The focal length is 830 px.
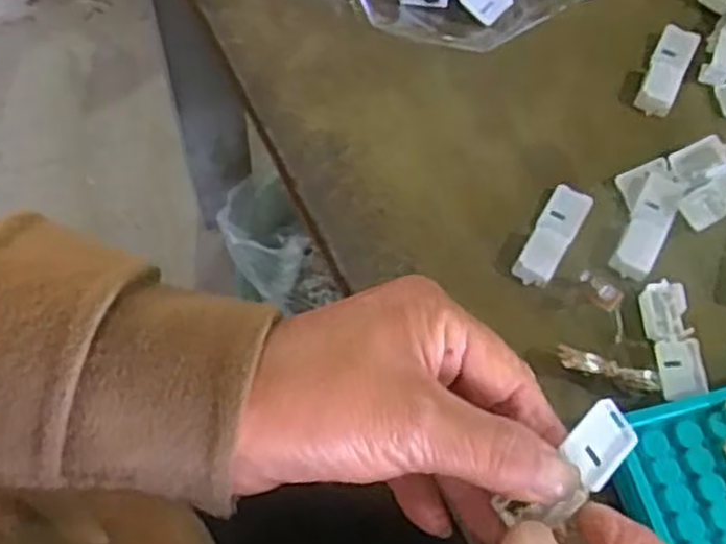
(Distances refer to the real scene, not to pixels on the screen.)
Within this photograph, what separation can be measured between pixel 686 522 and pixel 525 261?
0.424 feet

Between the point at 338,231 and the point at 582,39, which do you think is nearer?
the point at 338,231

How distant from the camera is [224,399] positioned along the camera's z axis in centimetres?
23.7

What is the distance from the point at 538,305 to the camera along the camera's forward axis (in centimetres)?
38.9

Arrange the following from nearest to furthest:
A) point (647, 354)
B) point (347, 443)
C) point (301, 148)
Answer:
point (347, 443) → point (647, 354) → point (301, 148)

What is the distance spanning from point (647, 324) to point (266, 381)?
0.21 meters

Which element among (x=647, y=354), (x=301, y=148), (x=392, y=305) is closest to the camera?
(x=392, y=305)

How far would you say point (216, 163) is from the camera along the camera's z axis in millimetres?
1009

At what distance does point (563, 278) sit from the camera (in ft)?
1.29

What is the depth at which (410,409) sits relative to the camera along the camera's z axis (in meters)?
0.24

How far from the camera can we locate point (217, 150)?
1.00 meters

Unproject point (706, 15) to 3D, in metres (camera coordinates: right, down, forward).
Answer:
(0.191, -0.143, 0.467)

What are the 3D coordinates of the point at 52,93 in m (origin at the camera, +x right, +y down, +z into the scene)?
(-0.474, -0.273, 1.255)

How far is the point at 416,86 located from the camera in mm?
433

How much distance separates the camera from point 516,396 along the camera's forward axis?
27.7 cm

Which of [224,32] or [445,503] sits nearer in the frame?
[445,503]

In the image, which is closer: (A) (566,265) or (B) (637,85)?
(A) (566,265)

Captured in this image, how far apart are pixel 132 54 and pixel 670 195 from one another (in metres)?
1.04

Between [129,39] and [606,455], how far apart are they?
116.1cm

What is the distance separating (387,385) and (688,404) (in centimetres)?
16.4

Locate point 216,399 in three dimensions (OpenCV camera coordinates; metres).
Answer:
(-0.042, 0.037, 0.237)

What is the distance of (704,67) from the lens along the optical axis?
44.2 centimetres

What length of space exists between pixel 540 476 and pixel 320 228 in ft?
0.58
